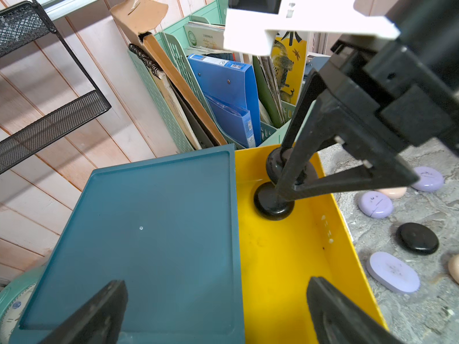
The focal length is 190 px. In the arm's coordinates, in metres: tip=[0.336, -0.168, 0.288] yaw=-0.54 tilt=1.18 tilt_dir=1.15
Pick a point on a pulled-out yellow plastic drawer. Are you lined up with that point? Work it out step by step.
Pulled-out yellow plastic drawer: at (299, 247)
Where the gripper would land if lowered vertically: (237, 303)
Gap right in the image ≈ 0.059 m
Gap up in the image ≈ 0.055 m
Image right, in the arm's axes = (cos(yaw), sin(yaw)) = (cos(-0.54), sin(-0.54)) = (0.858, -0.514)
Image up, in the arm's axes = (-sin(yaw), cos(yaw)) = (0.514, 0.858)
Move = gap right · image right + gap up · image up = 0.059 · (0.858, -0.514) + 0.055 · (0.514, 0.858) = (0.079, 0.017) m
New position = tip + move = (0.336, -0.168) + (0.079, 0.017) = (0.415, -0.151) m
Length of the move = √(0.079² + 0.017²) = 0.081 m
Lined up (within 0.02 m)? 0.081 ≥ 0.02, so no
